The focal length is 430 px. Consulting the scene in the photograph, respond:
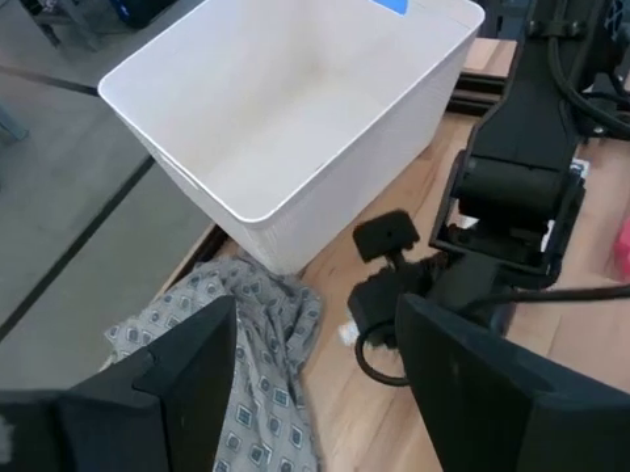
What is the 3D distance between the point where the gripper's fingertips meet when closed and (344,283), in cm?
46.7

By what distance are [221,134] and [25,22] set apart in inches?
172.15

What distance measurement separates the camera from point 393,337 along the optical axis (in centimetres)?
35.9

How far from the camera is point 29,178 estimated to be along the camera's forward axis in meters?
2.350

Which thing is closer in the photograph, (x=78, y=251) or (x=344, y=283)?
(x=344, y=283)

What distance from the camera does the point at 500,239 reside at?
30.2 centimetres

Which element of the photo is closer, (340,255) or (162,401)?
(162,401)

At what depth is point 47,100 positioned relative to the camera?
111.21 inches

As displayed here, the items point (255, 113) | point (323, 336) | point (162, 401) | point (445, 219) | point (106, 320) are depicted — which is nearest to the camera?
point (162, 401)

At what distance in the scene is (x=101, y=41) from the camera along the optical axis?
314.6 centimetres

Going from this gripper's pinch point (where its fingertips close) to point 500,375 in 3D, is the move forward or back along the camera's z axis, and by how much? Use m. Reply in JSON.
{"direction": "back", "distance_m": 0.043}

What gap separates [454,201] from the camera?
0.316 metres

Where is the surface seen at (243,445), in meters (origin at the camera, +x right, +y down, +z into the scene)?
(-0.074, 0.215, 0.428)

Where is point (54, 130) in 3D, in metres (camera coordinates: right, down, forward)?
(-1.664, -0.676, 2.582)

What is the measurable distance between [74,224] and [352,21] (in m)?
1.898

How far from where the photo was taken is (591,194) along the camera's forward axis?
571 millimetres

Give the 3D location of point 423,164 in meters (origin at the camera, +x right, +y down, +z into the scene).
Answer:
(0.163, -0.108, 0.660)

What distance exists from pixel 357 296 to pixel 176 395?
31.8cm

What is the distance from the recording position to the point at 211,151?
66.0cm

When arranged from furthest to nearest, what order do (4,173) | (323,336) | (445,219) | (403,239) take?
(4,173) → (323,336) → (403,239) → (445,219)

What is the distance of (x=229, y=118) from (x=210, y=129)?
3.7 centimetres

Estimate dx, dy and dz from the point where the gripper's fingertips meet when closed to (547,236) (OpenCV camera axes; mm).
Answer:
(153, -20, 185)

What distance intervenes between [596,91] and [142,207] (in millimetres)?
1855

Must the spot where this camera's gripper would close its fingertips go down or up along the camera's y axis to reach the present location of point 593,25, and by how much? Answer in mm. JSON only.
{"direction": "up", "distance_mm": 150}

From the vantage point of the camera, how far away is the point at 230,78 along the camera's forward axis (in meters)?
0.631

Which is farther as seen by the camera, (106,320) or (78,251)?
(78,251)

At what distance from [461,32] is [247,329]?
453 millimetres
